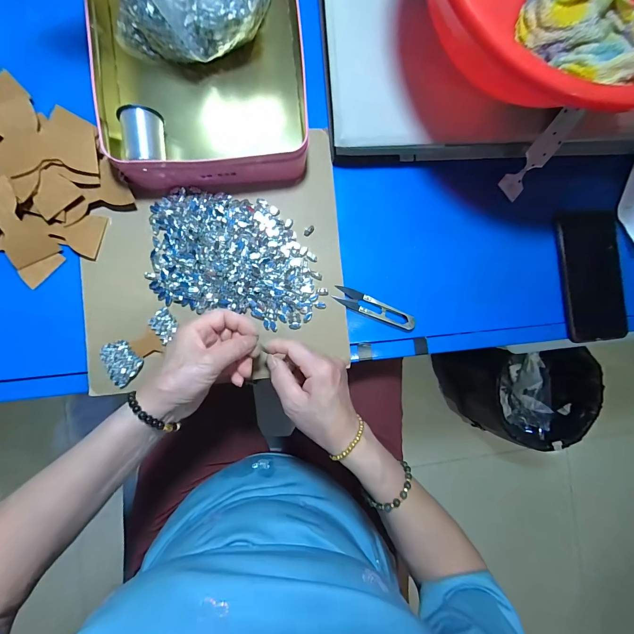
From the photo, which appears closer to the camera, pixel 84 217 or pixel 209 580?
pixel 209 580

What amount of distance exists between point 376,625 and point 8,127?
1.743 feet

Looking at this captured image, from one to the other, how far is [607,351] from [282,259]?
846 mm

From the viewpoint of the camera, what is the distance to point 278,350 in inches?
11.94

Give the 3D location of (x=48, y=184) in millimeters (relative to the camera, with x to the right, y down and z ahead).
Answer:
(-272, -134, 316)

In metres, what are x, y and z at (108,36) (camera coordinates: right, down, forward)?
(-0.227, -0.306, 0.340)

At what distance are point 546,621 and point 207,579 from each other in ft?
5.476

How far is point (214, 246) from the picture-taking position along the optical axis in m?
0.336

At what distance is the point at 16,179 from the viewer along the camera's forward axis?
307 millimetres

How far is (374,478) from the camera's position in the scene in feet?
0.944

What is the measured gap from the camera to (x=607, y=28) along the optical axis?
0.943ft

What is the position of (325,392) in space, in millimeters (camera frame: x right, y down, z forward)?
(8, 67, 277)

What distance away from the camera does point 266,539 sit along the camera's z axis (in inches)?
10.93

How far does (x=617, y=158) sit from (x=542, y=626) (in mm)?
1677

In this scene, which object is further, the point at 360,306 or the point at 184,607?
the point at 360,306

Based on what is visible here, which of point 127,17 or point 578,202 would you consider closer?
point 127,17

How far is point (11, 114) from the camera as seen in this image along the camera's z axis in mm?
311

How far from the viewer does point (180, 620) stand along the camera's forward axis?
0.193 meters

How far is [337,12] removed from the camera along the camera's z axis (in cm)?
33.7

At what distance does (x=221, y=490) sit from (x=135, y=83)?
47.7cm

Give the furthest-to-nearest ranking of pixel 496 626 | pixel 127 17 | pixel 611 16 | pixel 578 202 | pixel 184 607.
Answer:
1. pixel 578 202
2. pixel 127 17
3. pixel 611 16
4. pixel 496 626
5. pixel 184 607

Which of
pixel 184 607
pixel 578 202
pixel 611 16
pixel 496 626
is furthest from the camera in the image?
pixel 578 202

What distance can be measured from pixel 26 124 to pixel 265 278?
28.3 centimetres
